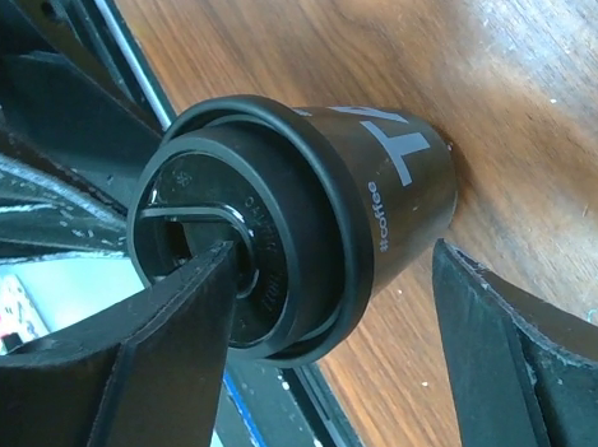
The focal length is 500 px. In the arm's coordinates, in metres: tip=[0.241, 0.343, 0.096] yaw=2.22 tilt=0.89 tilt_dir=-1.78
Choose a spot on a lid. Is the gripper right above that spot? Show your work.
Lid: pixel (292, 245)
Spot straight below the gripper: (335, 248)
Gap right in the image ≈ 0.004 m
Gap up in the image ≈ 0.008 m
Image right, in the arm's axes = (cos(yaw), sin(yaw)) = (cos(2.22), sin(2.22)) = (-0.605, 0.797)
Image up, in the arm's axes = (-sin(yaw), cos(yaw)) = (-0.797, -0.605)
Move = gap right × image right + gap up × image up = 0.004 × (-0.605, 0.797) + 0.008 × (-0.797, -0.605) = (-0.009, -0.002) m
New position = tip + move = (0.241, 0.343) + (-0.009, -0.002) = (0.232, 0.341) m
Length of the move = √((-0.009)² + (-0.002)²) = 0.009 m
Lined up (within 0.02 m)? 0.009 < 0.02, so yes
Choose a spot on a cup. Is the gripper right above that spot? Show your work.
Cup: pixel (399, 181)
Spot straight below the gripper: (335, 248)
Gap right in the image ≈ 0.005 m
Gap up in the image ≈ 0.017 m
Image right, in the arm's axes = (cos(yaw), sin(yaw)) = (cos(2.22), sin(2.22)) = (-0.605, 0.797)
Image up, in the arm's axes = (-sin(yaw), cos(yaw)) = (-0.797, -0.605)
Move = gap right × image right + gap up × image up = 0.005 × (-0.605, 0.797) + 0.017 × (-0.797, -0.605) = (-0.017, -0.006) m
New position = tip + move = (0.241, 0.343) + (-0.017, -0.006) = (0.224, 0.337) m
Length of the move = √((-0.017)² + (-0.006)²) = 0.018 m
Lined up (within 0.02 m)? 0.018 < 0.02, so yes
